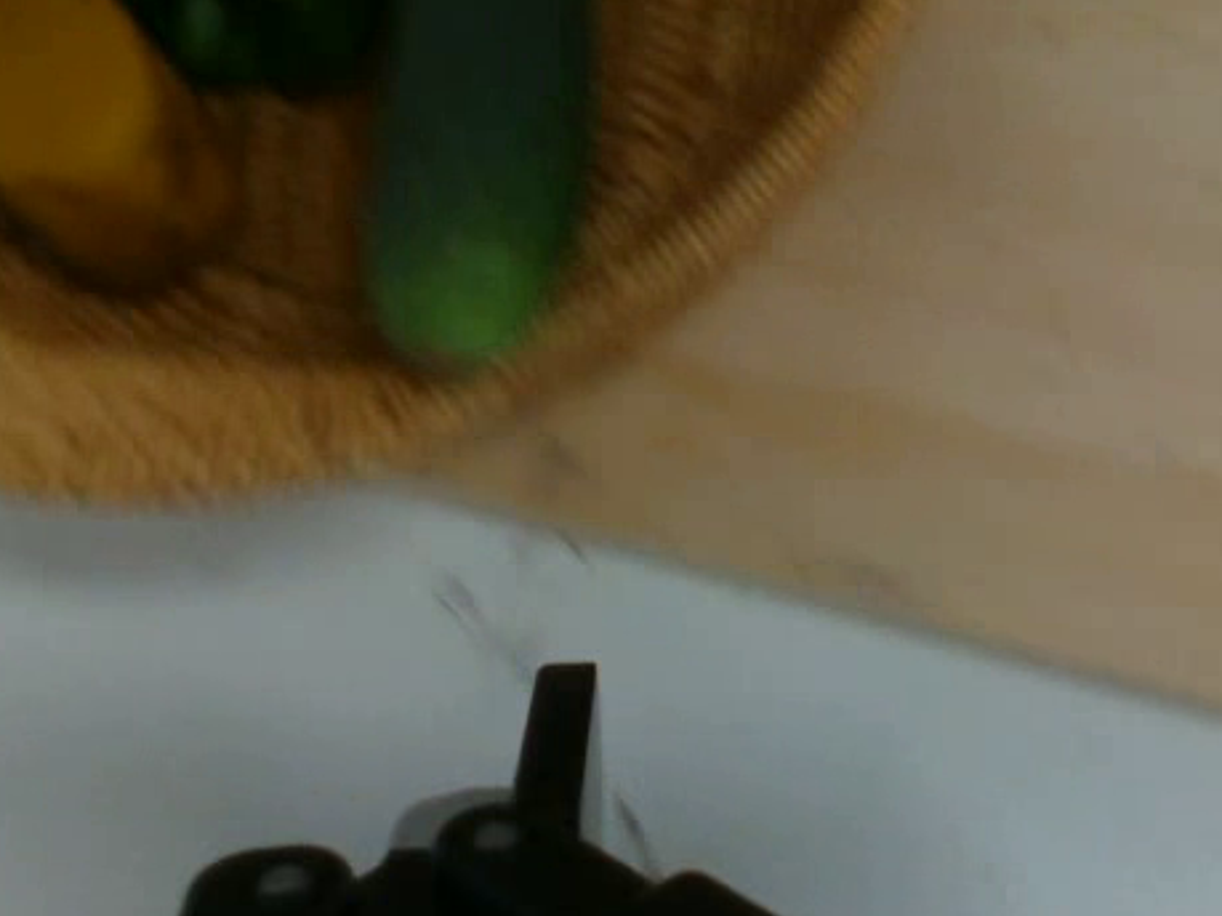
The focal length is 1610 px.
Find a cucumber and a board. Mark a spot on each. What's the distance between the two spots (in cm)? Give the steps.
Cucumber: at (488, 62), depth: about 29.5 cm
Board: at (1127, 374), depth: about 35.0 cm
Gap in the image plane: about 14.2 cm
Depth gap = 35.0 - 29.5 = 5.5 cm
Total distance = sqrt(gap in the image plane^2 + depth gap^2) = sqrt(14.2^2 + 5.5^2) = 15.2 cm
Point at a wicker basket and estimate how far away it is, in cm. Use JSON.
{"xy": [760, 1], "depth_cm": 37.7}
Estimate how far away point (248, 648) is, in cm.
36.6
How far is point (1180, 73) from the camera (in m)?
0.37
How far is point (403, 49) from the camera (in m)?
0.30
